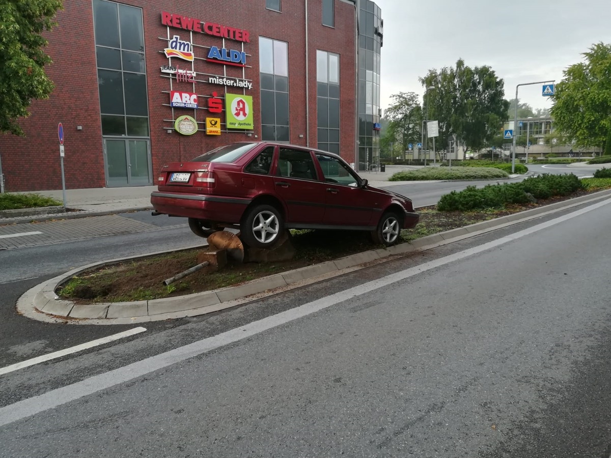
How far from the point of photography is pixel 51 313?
4.83 metres

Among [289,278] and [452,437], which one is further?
[289,278]

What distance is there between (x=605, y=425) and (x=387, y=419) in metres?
1.36

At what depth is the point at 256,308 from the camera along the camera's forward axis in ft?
16.2

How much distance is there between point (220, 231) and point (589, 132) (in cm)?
2836

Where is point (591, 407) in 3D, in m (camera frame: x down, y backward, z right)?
(1.20, -2.93, 1.92)

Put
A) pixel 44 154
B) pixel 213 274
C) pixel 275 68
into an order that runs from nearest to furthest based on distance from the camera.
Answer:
pixel 213 274 < pixel 44 154 < pixel 275 68

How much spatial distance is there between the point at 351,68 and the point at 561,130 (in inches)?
632

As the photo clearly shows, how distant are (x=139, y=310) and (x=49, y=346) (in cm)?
93

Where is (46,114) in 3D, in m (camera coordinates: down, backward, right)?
(-5.54, -21.03, -12.50)

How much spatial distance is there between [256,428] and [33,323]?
3.17 meters

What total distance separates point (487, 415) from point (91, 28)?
998 inches

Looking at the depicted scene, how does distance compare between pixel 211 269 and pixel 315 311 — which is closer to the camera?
pixel 315 311

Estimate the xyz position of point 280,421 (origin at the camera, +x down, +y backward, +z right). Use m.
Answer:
(1.23, -2.79, -0.16)

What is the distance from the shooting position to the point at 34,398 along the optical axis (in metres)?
3.09

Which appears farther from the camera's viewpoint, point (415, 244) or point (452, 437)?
point (415, 244)

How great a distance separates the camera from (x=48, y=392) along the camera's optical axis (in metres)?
3.17

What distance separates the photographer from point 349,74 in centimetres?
3519

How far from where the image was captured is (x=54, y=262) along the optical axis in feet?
25.2

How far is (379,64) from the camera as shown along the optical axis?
4153cm

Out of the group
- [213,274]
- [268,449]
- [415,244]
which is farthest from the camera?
[415,244]

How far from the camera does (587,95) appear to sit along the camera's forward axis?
87.1 feet

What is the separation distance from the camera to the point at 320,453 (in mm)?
2486
